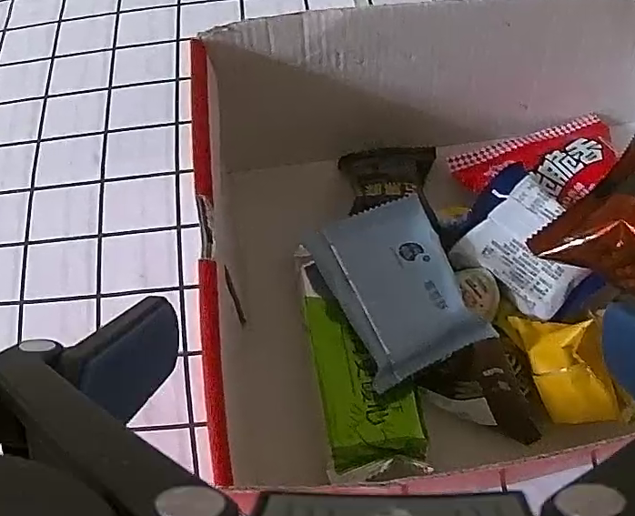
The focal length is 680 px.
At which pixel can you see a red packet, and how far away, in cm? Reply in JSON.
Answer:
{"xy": [545, 158], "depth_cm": 36.3}

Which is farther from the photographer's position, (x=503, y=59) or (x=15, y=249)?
(x=15, y=249)

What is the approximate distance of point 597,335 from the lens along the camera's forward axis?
277 millimetres

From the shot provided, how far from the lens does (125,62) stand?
1.477 ft

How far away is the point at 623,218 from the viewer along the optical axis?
272mm

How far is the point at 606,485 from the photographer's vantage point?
0.208 feet

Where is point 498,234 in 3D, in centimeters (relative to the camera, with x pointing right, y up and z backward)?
(9.0, 1.1, -33.3)

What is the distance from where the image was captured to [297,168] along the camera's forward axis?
0.40 m

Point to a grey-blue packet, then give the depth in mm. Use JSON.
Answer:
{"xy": [399, 290], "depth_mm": 314}

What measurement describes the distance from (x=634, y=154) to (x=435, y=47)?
11.6cm

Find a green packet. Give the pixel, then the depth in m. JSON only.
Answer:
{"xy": [363, 399], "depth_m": 0.311}

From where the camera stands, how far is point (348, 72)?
34.4 centimetres

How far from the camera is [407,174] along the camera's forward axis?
14.01 inches

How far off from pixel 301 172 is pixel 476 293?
5.15 inches

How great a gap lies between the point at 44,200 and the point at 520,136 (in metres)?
0.30

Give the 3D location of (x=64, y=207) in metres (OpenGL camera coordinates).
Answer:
(-0.154, 0.026, -0.393)

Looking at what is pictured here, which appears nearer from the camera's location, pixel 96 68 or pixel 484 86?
pixel 484 86

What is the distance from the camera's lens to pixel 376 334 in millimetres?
306

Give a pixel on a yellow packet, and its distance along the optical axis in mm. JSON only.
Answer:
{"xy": [568, 368], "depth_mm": 280}

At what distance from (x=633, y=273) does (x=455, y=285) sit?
0.08 metres

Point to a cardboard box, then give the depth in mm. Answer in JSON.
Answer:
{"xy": [445, 63], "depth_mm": 346}
